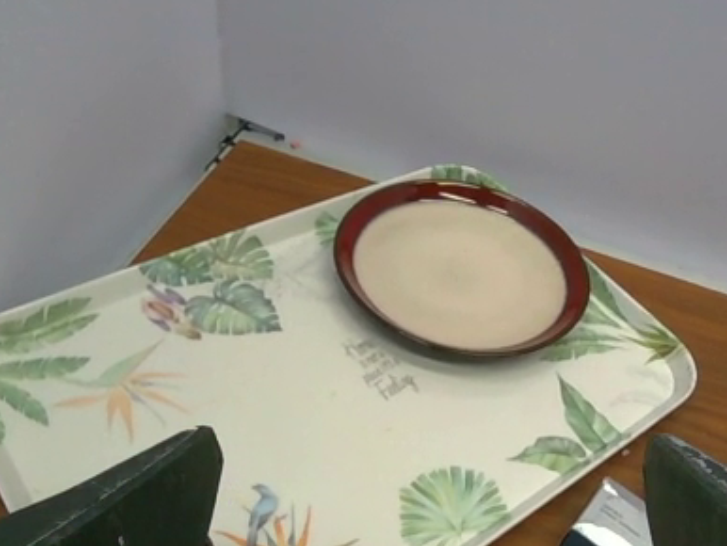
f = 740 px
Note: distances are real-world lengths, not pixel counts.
Query: Straight-line distance, the spot at 74,439 to the spot at 147,353?
Result: ~7.6 centimetres.
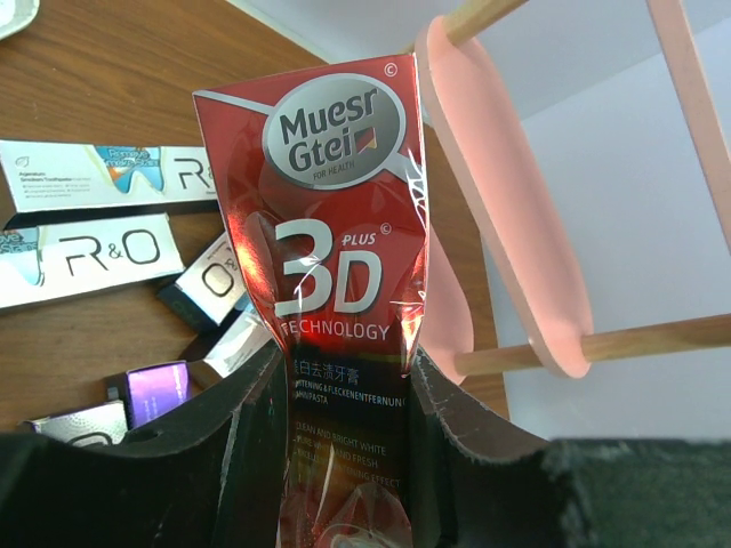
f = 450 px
Query: Straight-line distance, the spot at 536,102 to the spot at 254,122?
Result: ~79.7 centimetres.
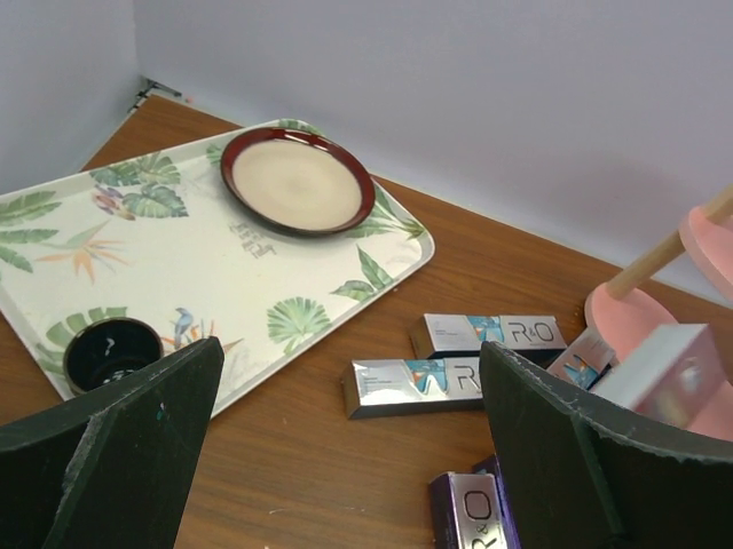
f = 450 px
Query: Straight-line distance, the spot at 12,319 to the spot at 188,239?
Result: ~17.2 centimetres.
